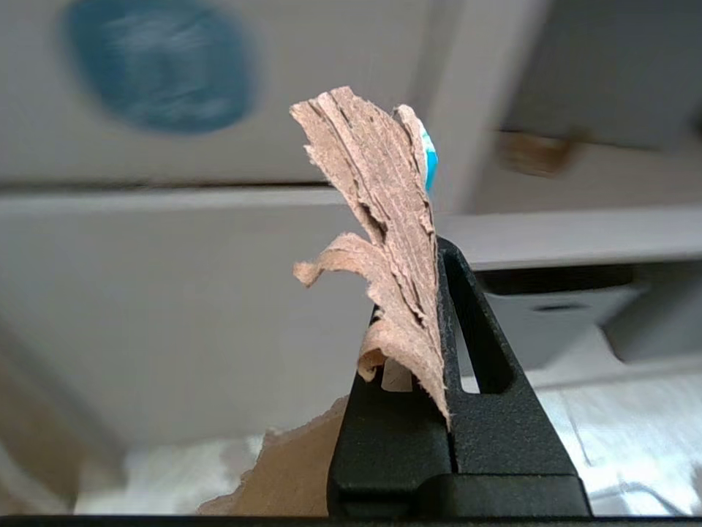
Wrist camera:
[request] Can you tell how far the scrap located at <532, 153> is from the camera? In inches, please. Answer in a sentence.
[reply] The range from the camera to the scrap located at <532, 153> is 24.1 inches.
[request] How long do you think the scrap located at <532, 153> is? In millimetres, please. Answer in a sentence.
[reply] At its longest, the scrap located at <532, 153> measures roughly 102 millimetres.
